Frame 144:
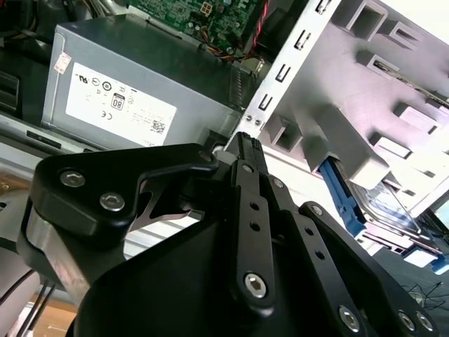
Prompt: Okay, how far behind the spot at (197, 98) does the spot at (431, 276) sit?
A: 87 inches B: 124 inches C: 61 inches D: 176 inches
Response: C

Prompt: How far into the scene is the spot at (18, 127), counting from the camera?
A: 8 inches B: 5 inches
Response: A

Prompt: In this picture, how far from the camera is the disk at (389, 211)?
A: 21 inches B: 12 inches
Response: B

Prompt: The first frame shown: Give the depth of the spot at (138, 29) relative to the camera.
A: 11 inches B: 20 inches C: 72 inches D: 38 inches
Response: A

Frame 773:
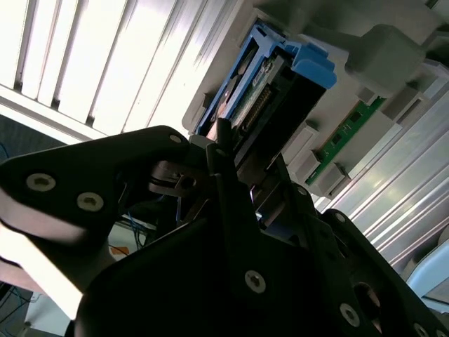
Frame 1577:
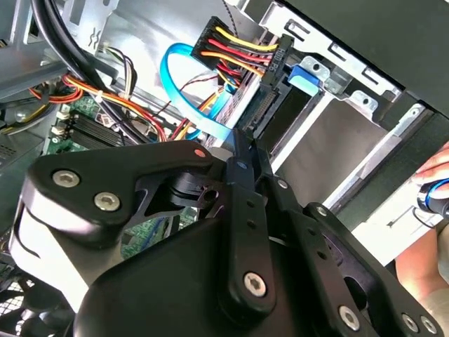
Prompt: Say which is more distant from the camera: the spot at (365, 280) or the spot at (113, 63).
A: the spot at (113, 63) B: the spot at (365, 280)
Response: A

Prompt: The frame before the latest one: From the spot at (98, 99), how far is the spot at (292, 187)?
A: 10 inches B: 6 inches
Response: A

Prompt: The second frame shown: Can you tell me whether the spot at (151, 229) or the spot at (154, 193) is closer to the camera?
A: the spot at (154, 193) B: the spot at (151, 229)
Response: A

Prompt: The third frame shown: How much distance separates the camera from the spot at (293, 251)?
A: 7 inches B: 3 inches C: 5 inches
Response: B

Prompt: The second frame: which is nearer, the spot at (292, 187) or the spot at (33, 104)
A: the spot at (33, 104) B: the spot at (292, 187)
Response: B

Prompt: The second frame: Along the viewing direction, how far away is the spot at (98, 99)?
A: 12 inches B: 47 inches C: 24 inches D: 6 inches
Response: A

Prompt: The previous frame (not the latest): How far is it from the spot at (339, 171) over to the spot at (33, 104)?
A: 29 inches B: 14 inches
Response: B

